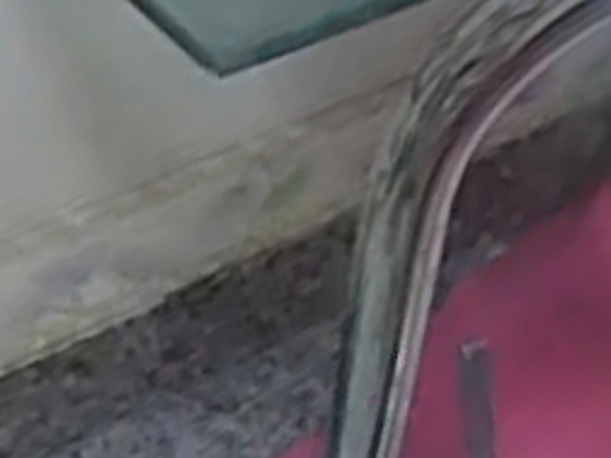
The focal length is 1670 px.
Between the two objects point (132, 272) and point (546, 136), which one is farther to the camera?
point (546, 136)

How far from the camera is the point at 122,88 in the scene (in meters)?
0.59

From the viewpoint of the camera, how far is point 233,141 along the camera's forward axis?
0.64 m

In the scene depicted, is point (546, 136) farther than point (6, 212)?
Yes

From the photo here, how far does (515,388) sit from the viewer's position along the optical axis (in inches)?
28.31

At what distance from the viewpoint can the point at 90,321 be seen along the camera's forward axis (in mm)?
647

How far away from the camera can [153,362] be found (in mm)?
691

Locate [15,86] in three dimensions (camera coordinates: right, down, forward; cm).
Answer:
(-9.6, -4.7, 56.0)

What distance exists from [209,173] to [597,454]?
208 mm

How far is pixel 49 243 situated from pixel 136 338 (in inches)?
2.79

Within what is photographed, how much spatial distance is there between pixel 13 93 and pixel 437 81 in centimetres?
19.0

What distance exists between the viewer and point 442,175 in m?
0.43

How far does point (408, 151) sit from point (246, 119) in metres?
0.22

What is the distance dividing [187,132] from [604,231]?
26.1 cm

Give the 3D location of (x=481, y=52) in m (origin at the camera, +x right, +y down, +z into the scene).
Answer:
(0.044, -0.045, 0.421)

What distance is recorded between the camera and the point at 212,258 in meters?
0.67

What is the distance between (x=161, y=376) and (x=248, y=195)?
9.1 centimetres

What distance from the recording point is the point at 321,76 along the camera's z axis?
0.65 m

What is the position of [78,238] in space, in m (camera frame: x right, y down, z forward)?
(-0.084, 0.004, 0.624)

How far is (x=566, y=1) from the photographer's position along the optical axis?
0.42 metres
